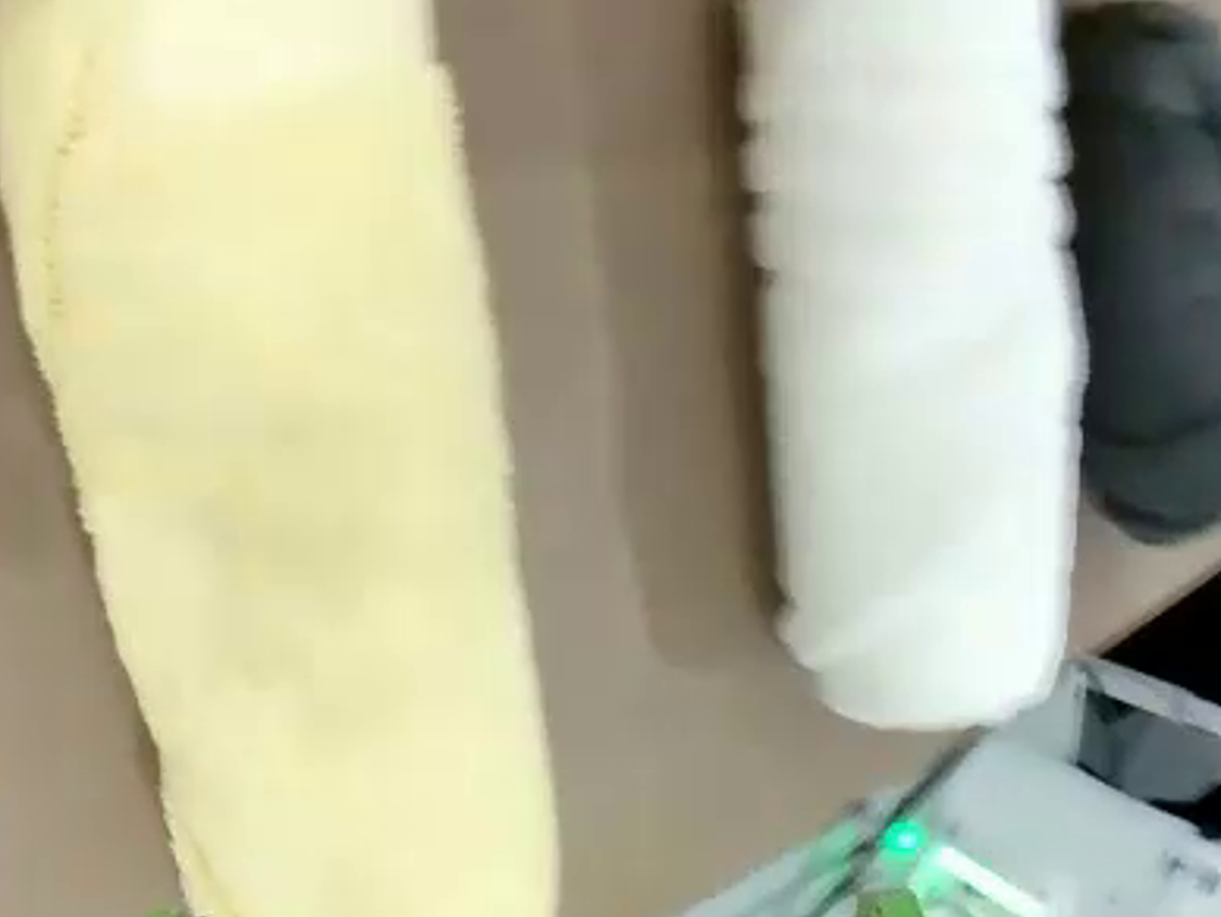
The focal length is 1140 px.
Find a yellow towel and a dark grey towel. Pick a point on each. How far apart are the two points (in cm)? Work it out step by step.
Yellow towel: pixel (224, 127), depth: about 15.6 cm
Dark grey towel: pixel (1153, 86), depth: about 31.8 cm
Difference in the image plane: about 28.4 cm
Depth difference = 31.8 - 15.6 = 16.2 cm
Straight-line distance = sqrt(difference in the image plane^2 + depth difference^2) = sqrt(28.4^2 + 16.2^2) = 32.7 cm
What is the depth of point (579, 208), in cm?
27.2
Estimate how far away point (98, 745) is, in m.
0.236
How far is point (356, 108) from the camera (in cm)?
16.4
